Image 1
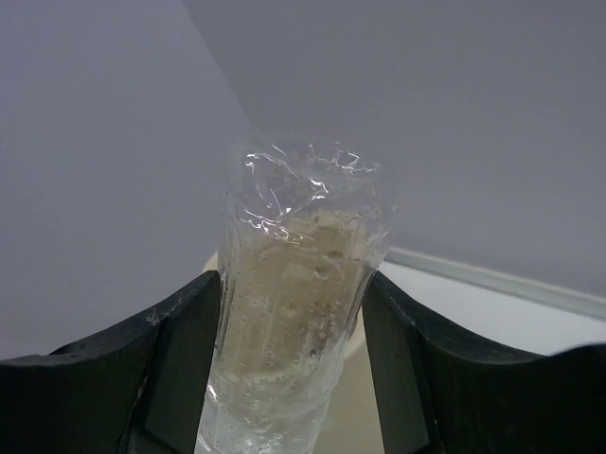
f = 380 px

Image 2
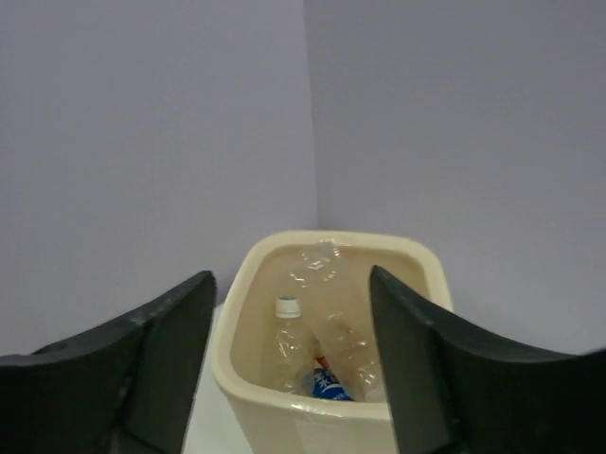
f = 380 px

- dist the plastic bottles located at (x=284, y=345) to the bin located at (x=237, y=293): 4 in.
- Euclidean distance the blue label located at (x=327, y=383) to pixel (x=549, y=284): 13 in.
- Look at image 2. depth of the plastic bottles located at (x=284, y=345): 17 in.
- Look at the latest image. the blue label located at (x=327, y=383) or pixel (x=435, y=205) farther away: Pixel (x=435, y=205).
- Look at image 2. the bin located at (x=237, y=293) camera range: 14 in.
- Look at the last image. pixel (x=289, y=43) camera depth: 24 in.
